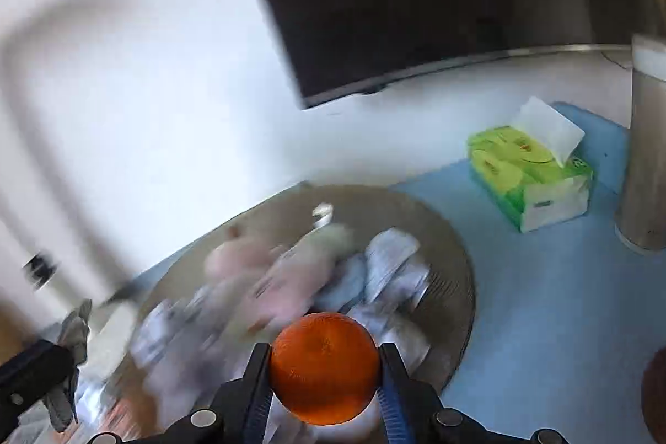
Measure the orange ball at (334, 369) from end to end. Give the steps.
True span ≈ 3.5 cm
Edge pixels: (269, 369), (379, 369)
Span in pixels = 379 - 269 = 110 px
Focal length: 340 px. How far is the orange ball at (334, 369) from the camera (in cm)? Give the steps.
Depth = focal length * true span / span in pixels = 340 * 3.5 / 110 = 10.8 cm
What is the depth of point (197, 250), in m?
0.32
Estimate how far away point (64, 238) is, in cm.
36.7
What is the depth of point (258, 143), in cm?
36.8
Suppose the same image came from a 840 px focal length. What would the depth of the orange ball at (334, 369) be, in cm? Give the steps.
Depth = focal length * true span / span in pixels = 840 * 3.5 / 110 = 26.7 cm
